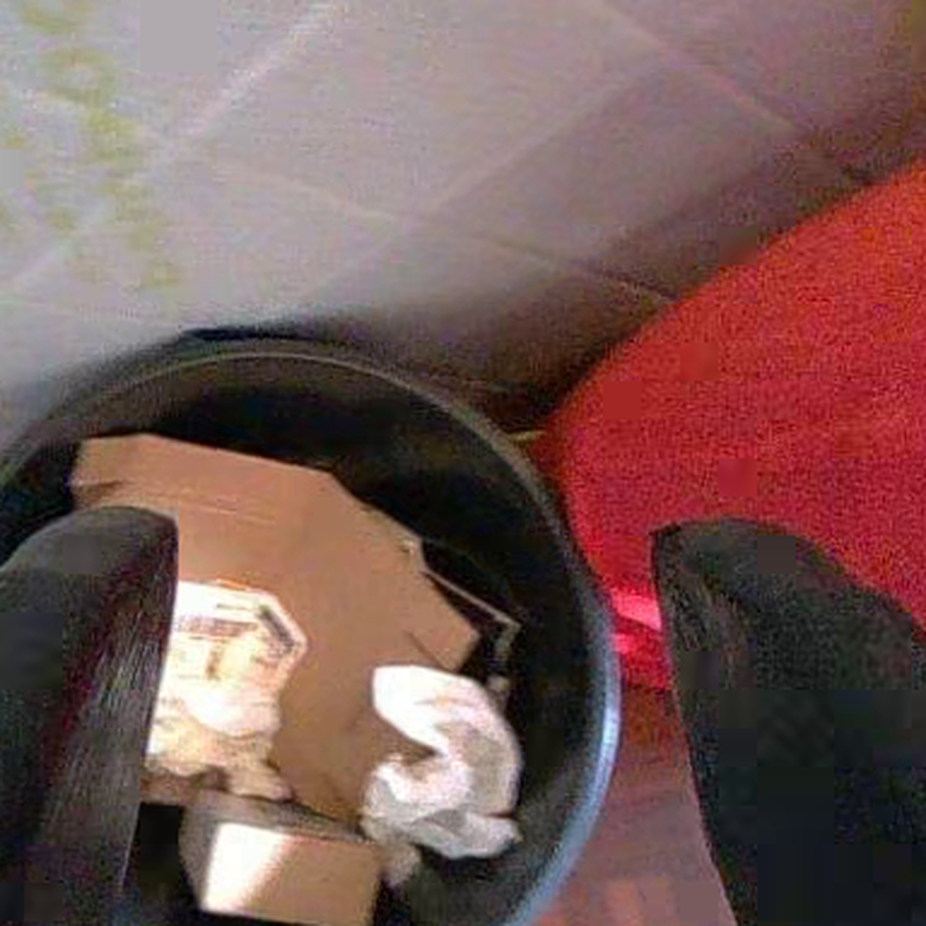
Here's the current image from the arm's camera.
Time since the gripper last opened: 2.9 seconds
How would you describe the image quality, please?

Grainy and rather blurry.

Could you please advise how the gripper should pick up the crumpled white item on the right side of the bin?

Pinch it gently from above.

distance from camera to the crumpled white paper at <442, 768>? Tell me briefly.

Looks like 45.0 cm.

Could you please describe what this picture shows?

Two dark gripper fingers are above a round black bin holding brown cardboard and crumpled white paper, with a red surface to the right and a pale tiled surface behind.

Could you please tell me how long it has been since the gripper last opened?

2.9 seconds

